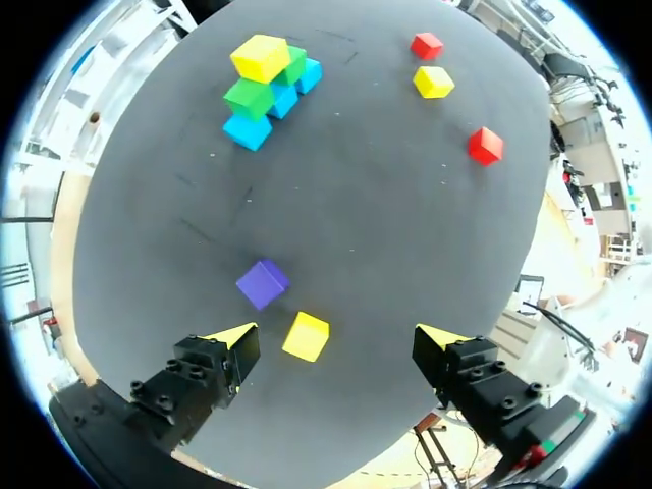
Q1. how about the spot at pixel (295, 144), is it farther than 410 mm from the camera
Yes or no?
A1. no

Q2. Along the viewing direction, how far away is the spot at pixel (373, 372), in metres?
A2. ~0.204 m

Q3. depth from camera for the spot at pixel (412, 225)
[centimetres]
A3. ~19.8 cm

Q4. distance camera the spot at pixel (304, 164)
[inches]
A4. ~7.5 in

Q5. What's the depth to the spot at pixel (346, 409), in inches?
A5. ~8.1 in

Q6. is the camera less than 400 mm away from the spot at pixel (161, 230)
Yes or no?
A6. yes

